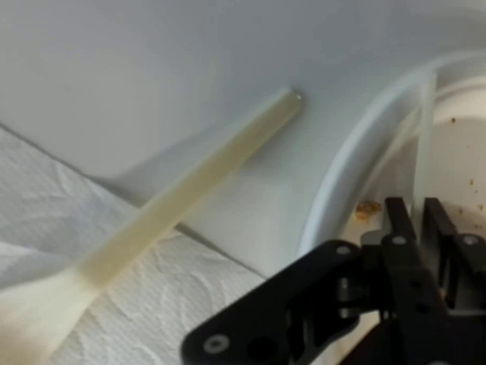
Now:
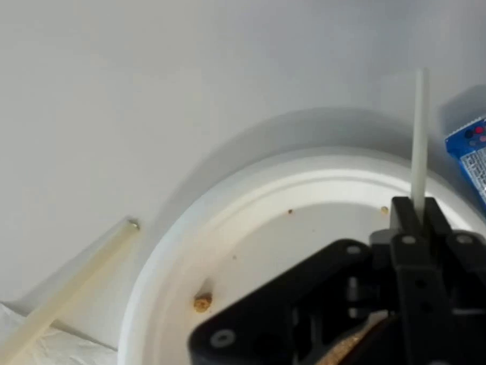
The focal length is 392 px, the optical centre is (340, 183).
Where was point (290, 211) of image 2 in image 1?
[453, 120]
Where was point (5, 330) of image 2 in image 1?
[93, 224]
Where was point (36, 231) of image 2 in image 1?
[164, 71]
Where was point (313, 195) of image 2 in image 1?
[481, 108]
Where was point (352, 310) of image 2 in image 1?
on the gripper
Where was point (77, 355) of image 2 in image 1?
[200, 272]
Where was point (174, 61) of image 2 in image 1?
out of view
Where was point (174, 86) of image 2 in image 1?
out of view
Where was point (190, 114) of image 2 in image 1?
out of view
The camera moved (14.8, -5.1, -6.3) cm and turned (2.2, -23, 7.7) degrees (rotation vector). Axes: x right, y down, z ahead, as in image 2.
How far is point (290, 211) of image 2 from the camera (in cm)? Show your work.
Same point in image 1: (453, 120)
Lens distortion: small
Without the rotation = (453, 120) rotated by (-2.2, 23, -7.7) degrees = (644, 93)
Parallax in x = 644 - 290 = 354 px
Pixels from centre = 644 - 340 = 304 px
Depth = (focal length · move right - pixels from centre · move ahead) / parallax = (392 · 14.8 - 304 · (-6.3)) / 354 = (5801.6 - (-1915.2)) / 354 = 7716.8 / 354 = 21.8 cm
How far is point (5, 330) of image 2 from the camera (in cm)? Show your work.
Same point in image 1: (93, 224)
Lens distortion: small
Without the rotation = (93, 224) rotated by (-2.2, 23, -7.7) degrees = (283, 251)
Parallax in x = 283 - 5 = 278 px
Pixels from centre = 283 - 340 = -57 px
Depth = (focal length · move right - pixels from centre · move ahead) / parallax = (392 · 14.8 - (-57) · (-6.3)) / 278 = (5801.6 - 359.1) / 278 = 5442.5 / 278 = 19.6 cm
